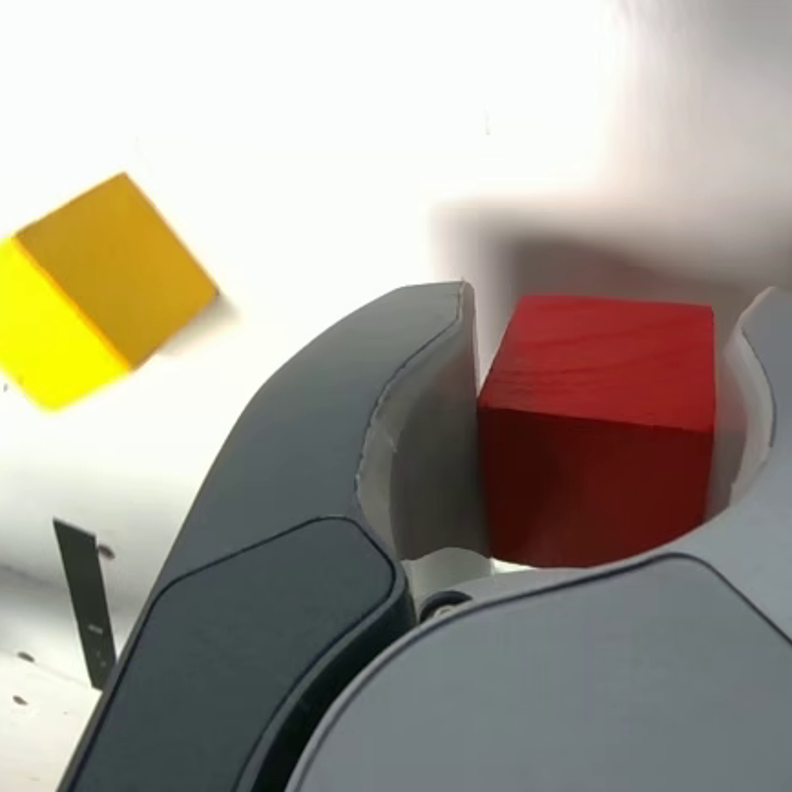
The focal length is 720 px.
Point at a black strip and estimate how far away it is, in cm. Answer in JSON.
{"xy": [79, 544], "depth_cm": 30.4}
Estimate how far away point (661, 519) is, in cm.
12.0
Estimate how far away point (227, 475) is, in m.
0.083
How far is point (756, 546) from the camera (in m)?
0.062
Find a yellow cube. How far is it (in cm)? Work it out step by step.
Position in the image: (79, 298)
Opposite edges: (24, 228), (134, 367)
Size in the image = sqrt((134 - 24)^2 + (367 - 228)^2) = 177 px
True size: about 3.9 cm
Distance from the camera = focal length * true size / size in the image = 720 * 3.9 / 177 = 15.9 cm
